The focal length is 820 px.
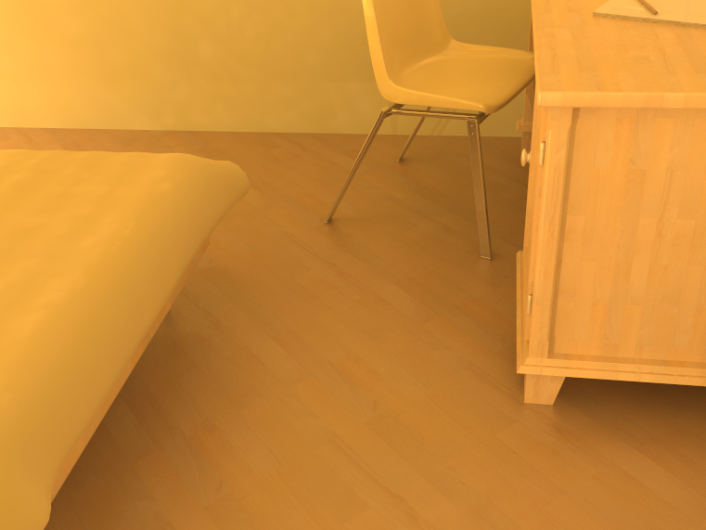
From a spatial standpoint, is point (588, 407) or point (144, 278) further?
point (588, 407)

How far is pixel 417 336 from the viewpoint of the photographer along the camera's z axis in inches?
80.2

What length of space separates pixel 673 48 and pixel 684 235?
355 mm

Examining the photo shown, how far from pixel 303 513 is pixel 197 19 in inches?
80.6

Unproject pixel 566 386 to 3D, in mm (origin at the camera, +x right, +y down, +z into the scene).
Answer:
(479, 273, 1854)

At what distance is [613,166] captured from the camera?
151cm

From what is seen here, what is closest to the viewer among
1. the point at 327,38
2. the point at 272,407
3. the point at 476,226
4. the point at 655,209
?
the point at 655,209

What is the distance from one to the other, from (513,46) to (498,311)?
118 centimetres

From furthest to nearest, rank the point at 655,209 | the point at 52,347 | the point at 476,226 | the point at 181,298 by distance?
the point at 476,226 → the point at 181,298 → the point at 655,209 → the point at 52,347

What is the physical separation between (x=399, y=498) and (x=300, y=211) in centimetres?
124

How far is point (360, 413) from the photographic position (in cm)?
181

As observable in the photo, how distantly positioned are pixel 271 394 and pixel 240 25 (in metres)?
1.63

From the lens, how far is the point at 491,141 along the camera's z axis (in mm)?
3027

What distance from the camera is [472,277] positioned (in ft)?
7.40

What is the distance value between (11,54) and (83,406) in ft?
7.49

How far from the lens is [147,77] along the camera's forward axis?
125 inches

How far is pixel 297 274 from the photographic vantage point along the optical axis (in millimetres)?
2309

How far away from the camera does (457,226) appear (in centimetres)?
250

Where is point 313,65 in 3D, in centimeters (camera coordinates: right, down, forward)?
(-15, -73, 303)

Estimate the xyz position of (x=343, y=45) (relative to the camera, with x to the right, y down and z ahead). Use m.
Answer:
(-0.03, -0.79, 2.97)

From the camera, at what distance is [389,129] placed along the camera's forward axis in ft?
10.2

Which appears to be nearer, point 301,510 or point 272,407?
point 301,510
